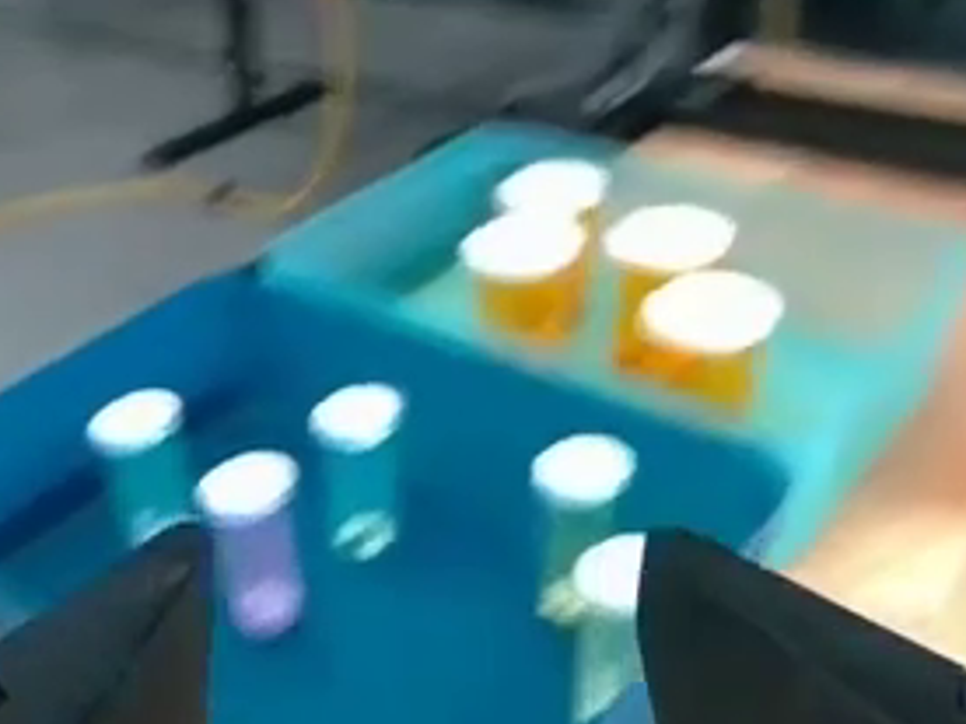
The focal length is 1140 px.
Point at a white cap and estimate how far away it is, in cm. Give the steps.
Location: (586, 463)
Opposite edges: (533, 470), (631, 470)
Apparent size = 631 - 533 = 98 px
Physical size ≈ 3.1 cm
Depth = focal length · physical size / apparent size = 1140 · 3.1 / 98 = 36.1 cm
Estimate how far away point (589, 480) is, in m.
0.363
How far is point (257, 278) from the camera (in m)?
0.488
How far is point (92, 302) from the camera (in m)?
2.512
